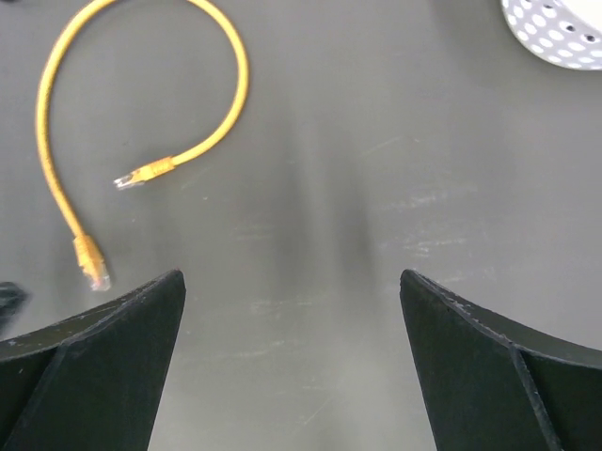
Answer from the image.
Judging by eye, point (x=129, y=403) is 10 centimetres from the camera.
Judging by eye, point (x=584, y=241) is 23 centimetres from the camera.
Judging by eye, point (x=320, y=341) is 25 centimetres from the camera.
Judging by eye, point (x=109, y=334) is 9 centimetres from the camera.
Judging by eye, point (x=277, y=20) is 25 centimetres from the camera.
Judging by eye, point (x=116, y=137) is 27 centimetres from the camera.
The range from the camera to point (x=334, y=306) is 25 centimetres.
The direct distance between point (x=334, y=306) and point (x=129, y=403) works out to 16 centimetres.
